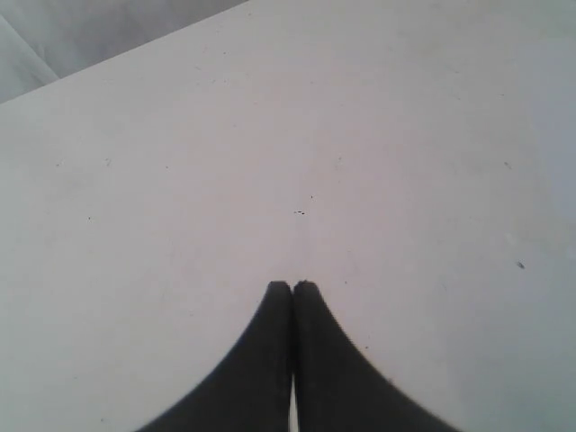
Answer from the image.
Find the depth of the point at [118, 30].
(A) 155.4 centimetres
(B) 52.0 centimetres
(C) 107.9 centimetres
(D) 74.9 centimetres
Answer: D
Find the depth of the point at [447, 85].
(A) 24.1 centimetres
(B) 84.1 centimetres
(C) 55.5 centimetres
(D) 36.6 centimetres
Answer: D
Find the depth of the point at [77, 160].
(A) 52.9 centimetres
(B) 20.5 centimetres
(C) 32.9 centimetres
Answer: A
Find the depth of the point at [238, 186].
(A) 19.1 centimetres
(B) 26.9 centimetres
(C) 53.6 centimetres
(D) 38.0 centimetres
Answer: D
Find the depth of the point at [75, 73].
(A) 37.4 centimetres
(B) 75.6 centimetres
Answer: B
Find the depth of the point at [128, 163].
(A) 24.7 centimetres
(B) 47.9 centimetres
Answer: B
